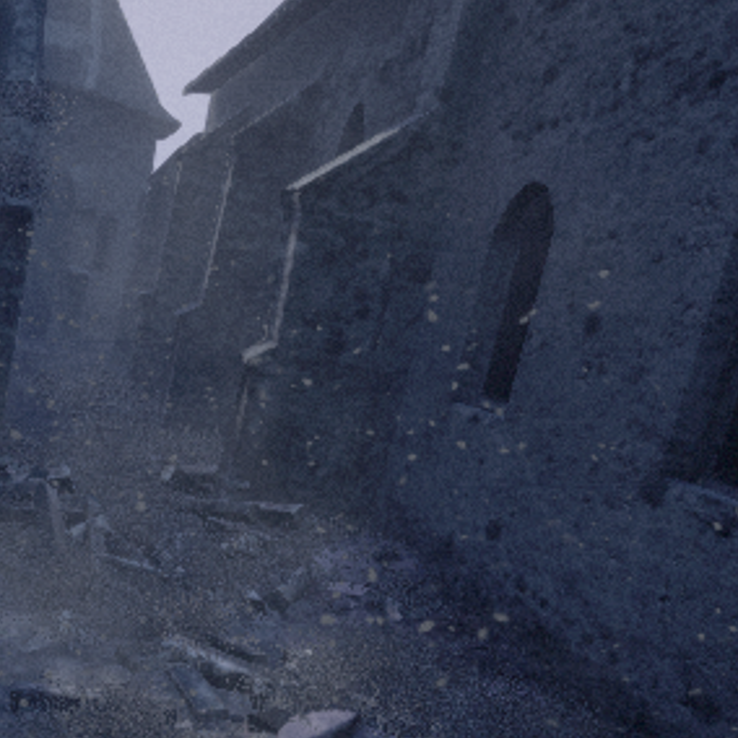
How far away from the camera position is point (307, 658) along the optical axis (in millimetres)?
5983

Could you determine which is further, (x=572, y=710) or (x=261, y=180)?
(x=261, y=180)

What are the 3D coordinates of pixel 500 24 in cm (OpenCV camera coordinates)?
(119, -341, 929)

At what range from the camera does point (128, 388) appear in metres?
16.0

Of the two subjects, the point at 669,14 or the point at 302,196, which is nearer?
the point at 669,14

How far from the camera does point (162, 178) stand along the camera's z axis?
70.4 ft

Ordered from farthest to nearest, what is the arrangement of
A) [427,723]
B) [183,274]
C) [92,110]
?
1. [92,110]
2. [183,274]
3. [427,723]

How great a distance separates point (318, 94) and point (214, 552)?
815cm

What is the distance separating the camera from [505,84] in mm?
8969

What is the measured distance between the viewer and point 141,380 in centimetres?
1705

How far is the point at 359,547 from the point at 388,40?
20.7 ft

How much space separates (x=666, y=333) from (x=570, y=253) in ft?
4.62

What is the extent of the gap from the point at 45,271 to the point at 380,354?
1810 cm

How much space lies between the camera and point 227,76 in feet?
62.9

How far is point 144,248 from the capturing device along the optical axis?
21.7m

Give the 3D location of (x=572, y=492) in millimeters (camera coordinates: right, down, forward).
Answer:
(1506, 990, 6838)

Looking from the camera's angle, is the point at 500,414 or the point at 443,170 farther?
the point at 443,170

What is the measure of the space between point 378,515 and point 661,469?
164 inches

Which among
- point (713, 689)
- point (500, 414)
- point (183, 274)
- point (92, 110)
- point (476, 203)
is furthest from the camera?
point (92, 110)

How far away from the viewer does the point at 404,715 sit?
5649 millimetres

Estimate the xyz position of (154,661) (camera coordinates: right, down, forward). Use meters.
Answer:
(-1.53, 2.10, 5.61)

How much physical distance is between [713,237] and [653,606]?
2.45 metres

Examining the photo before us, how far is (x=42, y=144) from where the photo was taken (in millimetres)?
23921
